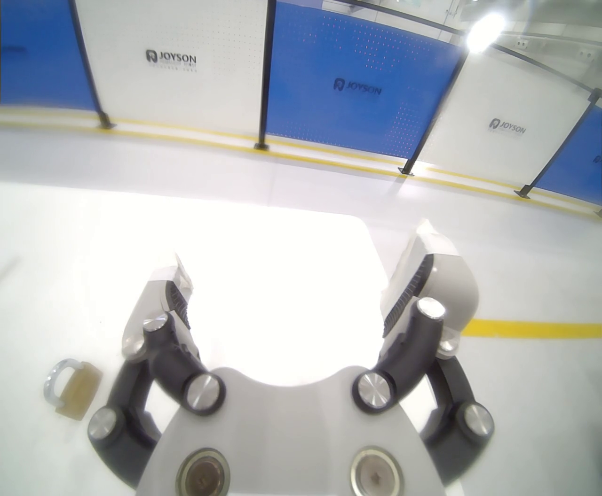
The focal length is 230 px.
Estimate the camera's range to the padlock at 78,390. 19 centimeters.
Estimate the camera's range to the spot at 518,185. 233 centimeters.
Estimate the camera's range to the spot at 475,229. 175 centimeters.
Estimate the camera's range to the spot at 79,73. 168 centimeters.
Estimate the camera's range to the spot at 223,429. 5 centimeters.
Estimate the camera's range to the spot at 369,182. 198 centimeters.
